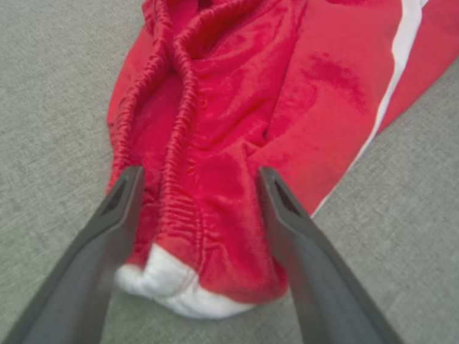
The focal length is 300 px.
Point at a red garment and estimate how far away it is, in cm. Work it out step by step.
Location: (299, 37)
Edge pixels: (143, 5), (354, 161)
Size in pixels = √((354 − 143)² + (161 − 5)²) = 262 px
Real size ≈ 13.1 cm
Depth = focal length × real size / size in pixels = 300 × 13.1 / 262 = 15.0 cm
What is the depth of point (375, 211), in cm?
12.3
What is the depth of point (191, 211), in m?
0.104
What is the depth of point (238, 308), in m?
0.097
